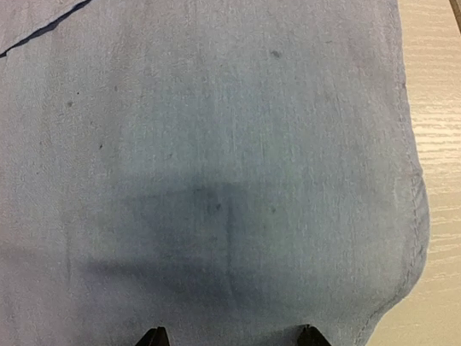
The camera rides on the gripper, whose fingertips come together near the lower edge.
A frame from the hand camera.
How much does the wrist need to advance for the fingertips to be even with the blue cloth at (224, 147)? 2.9 centimetres
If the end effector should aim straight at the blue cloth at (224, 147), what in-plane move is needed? left: 0.2 centimetres, then up: 6.1 centimetres
